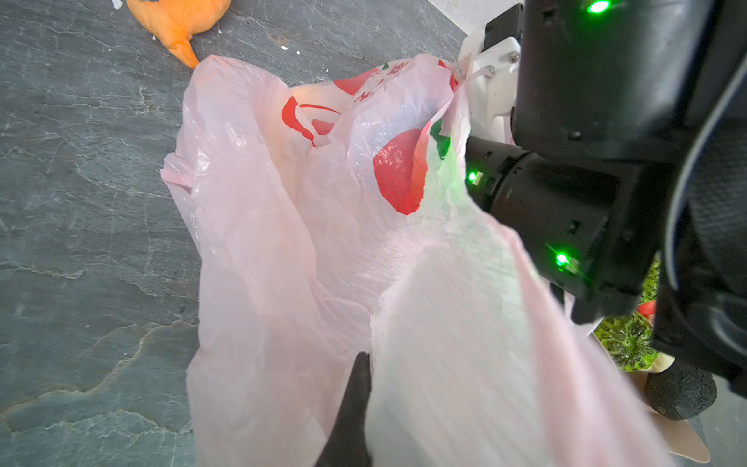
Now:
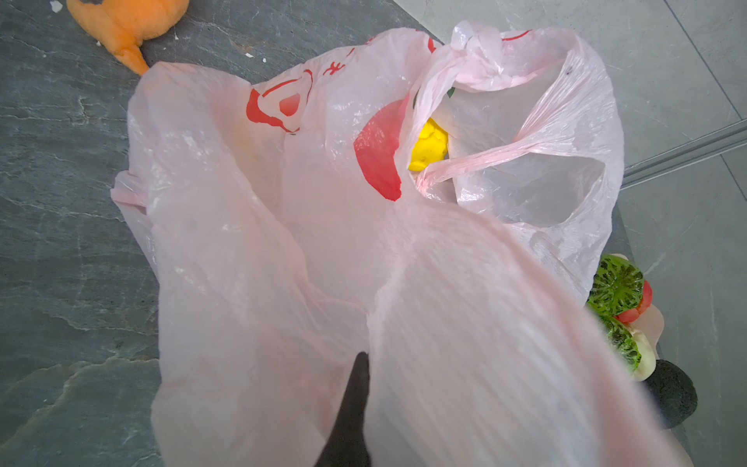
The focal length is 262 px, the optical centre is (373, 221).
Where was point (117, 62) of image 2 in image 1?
[170, 55]
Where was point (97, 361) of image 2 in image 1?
[165, 323]
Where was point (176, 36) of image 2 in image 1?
[220, 30]
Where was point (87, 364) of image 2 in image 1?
[157, 325]
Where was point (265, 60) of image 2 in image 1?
[299, 52]
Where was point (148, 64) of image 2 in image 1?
[198, 57]
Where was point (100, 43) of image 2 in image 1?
[156, 38]
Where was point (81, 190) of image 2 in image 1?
[145, 172]
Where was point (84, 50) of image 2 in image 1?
[142, 44]
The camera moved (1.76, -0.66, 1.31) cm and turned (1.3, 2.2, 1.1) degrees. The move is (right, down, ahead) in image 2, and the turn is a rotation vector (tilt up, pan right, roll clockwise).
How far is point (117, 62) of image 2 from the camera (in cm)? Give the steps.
Same point in image 1: (170, 55)
Lens distortion: small, but non-square pixels can throw off triangulation
Depth ≈ 20.2 cm
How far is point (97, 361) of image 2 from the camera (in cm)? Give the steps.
Same point in image 1: (165, 323)
Lens distortion: small, but non-square pixels can throw off triangulation
Depth ≈ 14.8 cm
